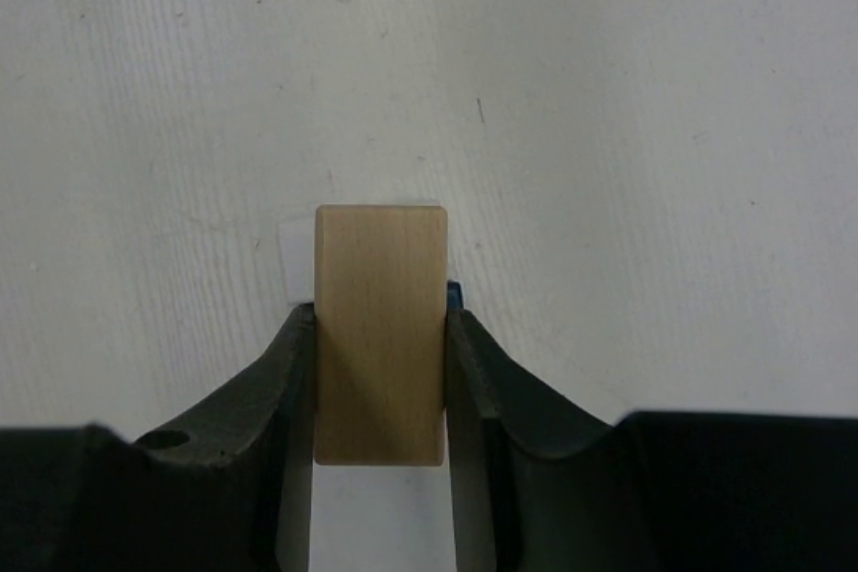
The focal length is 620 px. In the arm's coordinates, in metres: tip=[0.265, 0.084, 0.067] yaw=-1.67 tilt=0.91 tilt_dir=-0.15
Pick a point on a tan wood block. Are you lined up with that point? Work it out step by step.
Tan wood block: pixel (379, 255)
Spot straight below the gripper: (388, 307)
Gap right in the picture ~ -0.003 m
Gap up in the picture ~ 0.013 m
Picture right, in the arm's axes = (cos(yaw), sin(yaw)) = (cos(-1.67), sin(-1.67)) = (-0.099, -0.995)
Picture up, in the arm's axes = (-sin(yaw), cos(yaw)) = (0.995, -0.099)
Move = gap right * picture right + gap up * picture up = -0.003 * (-0.099, -0.995) + 0.013 * (0.995, -0.099) = (0.013, 0.002) m
New position = tip + move = (0.265, 0.084) + (0.013, 0.002) = (0.278, 0.086) m
Length of the move = sqrt(0.013**2 + 0.002**2) = 0.013 m
Lined up (within 0.02 m)? 0.013 < 0.02, so yes
